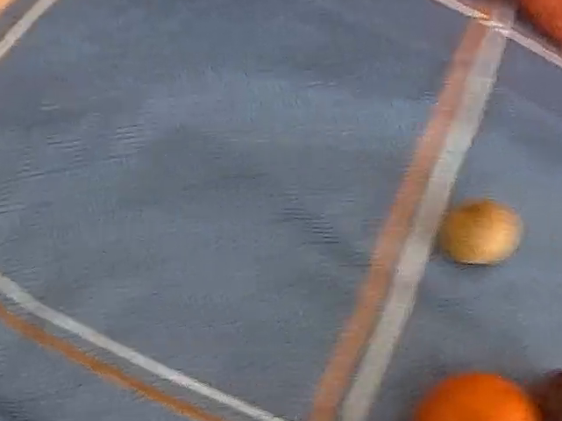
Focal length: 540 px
The blue cloth at pixel column 166, row 151 is the destination. Which way should the small brown fruit at pixel column 479, row 232 be pushed: left or right?
=> Left
Is the small brown fruit at pixel column 479, row 232 too broad to fit between fingers with a 70 mm opening?
=> No
To land on the blue cloth at pixel column 166, row 151, should the small brown fruit at pixel column 479, row 232 move up or down on screen?
=> Up
